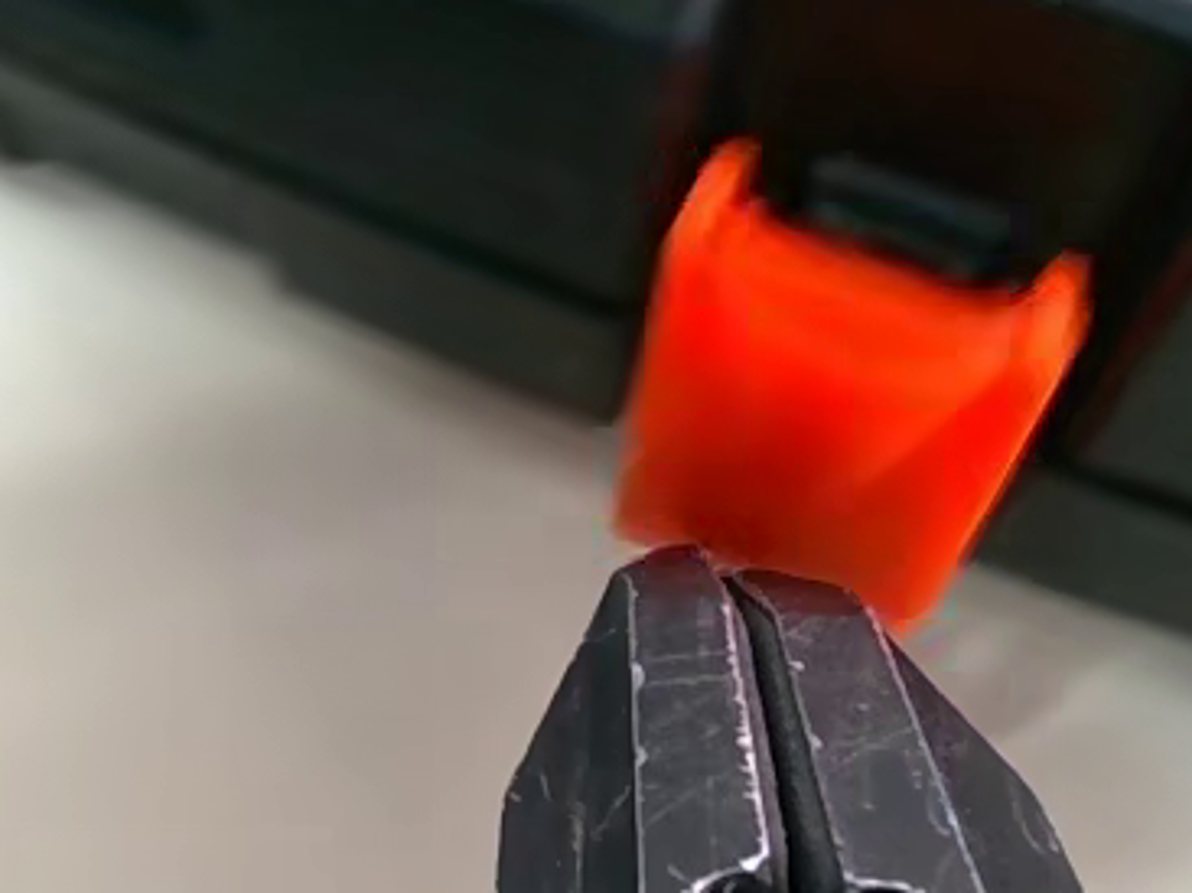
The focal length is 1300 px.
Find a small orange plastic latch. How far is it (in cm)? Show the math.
Location: (835, 405)
Edge pixels: (648, 326), (1020, 456)
Size in the image = √((1020 - 648)² + (456 - 326)²) = 394 px
Physical size ≈ 2.8 cm
Distance = focal length · physical size / size in the image = 1300 · 2.8 / 394 = 9.2 cm
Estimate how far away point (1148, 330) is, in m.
0.09
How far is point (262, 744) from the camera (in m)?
0.12
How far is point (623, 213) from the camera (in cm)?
9.9
